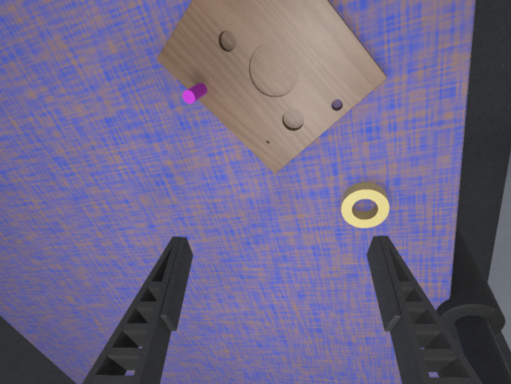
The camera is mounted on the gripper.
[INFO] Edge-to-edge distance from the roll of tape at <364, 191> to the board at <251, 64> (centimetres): 8
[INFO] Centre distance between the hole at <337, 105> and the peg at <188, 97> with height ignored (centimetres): 15
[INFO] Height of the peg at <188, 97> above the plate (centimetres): 4
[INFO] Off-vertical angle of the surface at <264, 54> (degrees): 90
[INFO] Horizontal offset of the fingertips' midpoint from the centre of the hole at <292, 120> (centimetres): 4
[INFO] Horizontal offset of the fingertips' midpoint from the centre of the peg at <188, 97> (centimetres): 13
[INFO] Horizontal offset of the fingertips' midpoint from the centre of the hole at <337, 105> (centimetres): 2
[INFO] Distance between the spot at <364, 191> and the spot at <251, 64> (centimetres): 19
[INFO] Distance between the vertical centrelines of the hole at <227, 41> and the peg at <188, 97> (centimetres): 6
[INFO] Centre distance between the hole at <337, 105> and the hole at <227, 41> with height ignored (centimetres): 13
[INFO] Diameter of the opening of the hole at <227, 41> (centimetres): 2
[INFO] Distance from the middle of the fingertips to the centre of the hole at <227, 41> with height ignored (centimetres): 11
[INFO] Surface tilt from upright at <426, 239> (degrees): 90
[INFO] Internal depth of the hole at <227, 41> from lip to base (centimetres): 1
